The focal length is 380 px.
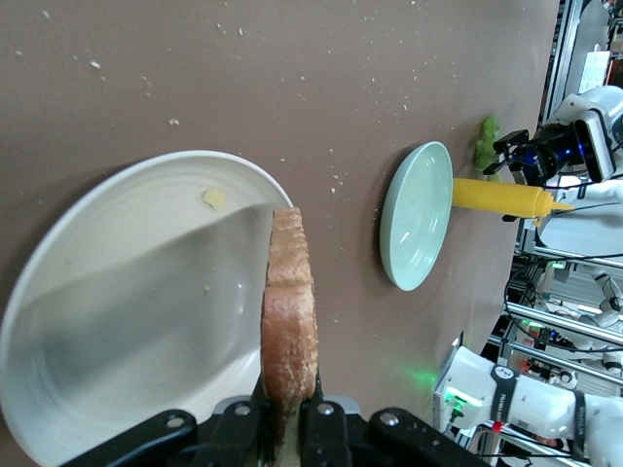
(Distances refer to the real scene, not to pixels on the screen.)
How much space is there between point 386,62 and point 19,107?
1.097ft

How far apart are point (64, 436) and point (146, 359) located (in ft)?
0.167

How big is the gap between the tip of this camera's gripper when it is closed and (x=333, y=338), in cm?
26.6

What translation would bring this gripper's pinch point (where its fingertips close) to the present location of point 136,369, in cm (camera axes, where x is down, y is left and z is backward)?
(1.4, 9.3, -5.3)

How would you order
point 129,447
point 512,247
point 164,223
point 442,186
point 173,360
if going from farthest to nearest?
point 512,247
point 442,186
point 173,360
point 164,223
point 129,447

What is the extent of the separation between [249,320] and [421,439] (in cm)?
20.0

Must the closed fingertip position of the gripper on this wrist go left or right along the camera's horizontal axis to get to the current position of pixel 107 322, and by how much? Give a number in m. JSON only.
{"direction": "left", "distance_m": 0.099}

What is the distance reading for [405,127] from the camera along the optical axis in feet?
1.506

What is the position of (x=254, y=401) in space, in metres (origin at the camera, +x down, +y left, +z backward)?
(0.054, 0.020, -0.124)

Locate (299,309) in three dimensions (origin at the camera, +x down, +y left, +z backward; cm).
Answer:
(2.2, 0.5, -11.5)

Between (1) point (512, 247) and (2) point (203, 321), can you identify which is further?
(1) point (512, 247)

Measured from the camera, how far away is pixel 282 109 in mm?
286

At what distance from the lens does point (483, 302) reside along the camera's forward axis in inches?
44.18

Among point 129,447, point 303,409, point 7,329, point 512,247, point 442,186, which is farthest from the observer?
point 512,247

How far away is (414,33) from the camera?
0.427 m

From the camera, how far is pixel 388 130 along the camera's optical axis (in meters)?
0.427

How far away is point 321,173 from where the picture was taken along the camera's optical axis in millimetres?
343

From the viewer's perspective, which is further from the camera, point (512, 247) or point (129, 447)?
point (512, 247)

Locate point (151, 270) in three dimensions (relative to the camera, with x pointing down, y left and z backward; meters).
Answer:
(0.019, 0.092, -0.212)

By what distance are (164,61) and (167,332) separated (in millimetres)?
156

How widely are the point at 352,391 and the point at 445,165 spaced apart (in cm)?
33.3

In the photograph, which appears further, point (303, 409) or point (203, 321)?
point (203, 321)

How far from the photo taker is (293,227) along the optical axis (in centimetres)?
18.6

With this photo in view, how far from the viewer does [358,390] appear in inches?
20.17

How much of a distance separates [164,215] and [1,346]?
0.095 m

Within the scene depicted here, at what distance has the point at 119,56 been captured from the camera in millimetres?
187

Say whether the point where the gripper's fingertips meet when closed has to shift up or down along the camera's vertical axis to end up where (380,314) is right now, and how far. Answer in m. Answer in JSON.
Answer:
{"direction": "down", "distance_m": 0.043}
